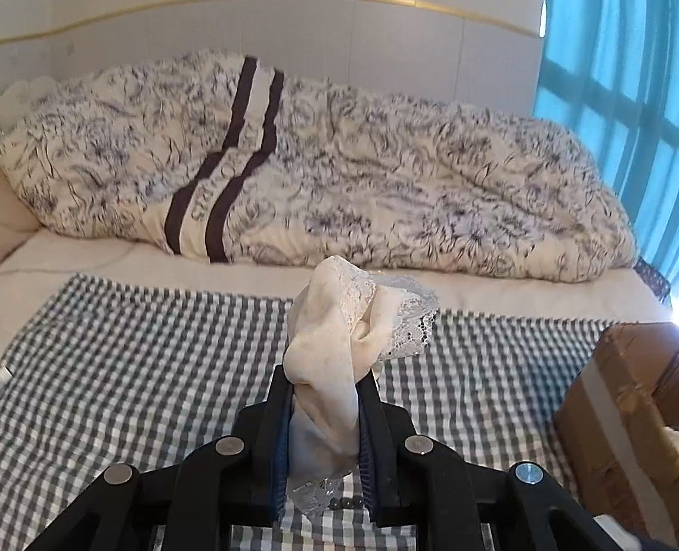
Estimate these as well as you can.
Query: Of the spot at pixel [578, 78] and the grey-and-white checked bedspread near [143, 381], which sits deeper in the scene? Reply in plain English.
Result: As for the spot at pixel [578, 78] and the grey-and-white checked bedspread near [143, 381], the farther away is the spot at pixel [578, 78].
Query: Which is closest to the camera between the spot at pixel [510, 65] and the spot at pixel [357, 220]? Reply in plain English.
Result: Checking the spot at pixel [510, 65] against the spot at pixel [357, 220], the one with less depth is the spot at pixel [357, 220].
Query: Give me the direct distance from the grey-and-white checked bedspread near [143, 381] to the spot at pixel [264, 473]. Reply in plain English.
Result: The spot at pixel [264, 473] lies at a distance from the grey-and-white checked bedspread near [143, 381] of about 40.7 cm.
